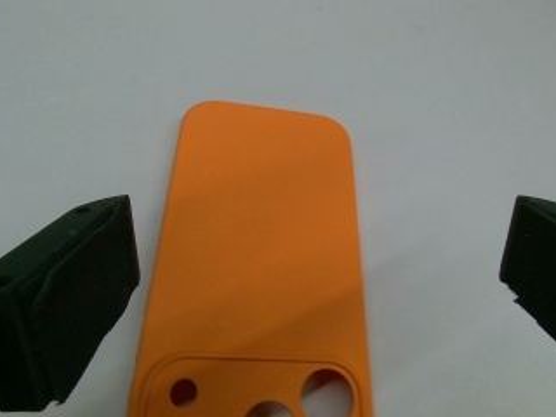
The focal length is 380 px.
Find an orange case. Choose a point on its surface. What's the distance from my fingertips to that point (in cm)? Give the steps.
Where the fingertips would meet: pixel (329, 215), depth ≈ 11.2 cm
Orange case: pixel (256, 313), depth ≈ 12.7 cm
Ahead = object depth - fingertip depth = 12.7 - 11.2 = 1.5 cm
Right of the fingertips ≈ -2.3 cm
Down from the fingertips ≈ 3.3 cm
Total distance = sqrt(ahead^2 + right^2 + down^2) = sqrt(1.5^2 + (-2.3)^2 + 3.3^2) = 4.3 cm
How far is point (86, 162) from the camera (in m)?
0.154
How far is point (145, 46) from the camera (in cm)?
19.0
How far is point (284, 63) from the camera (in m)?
0.205
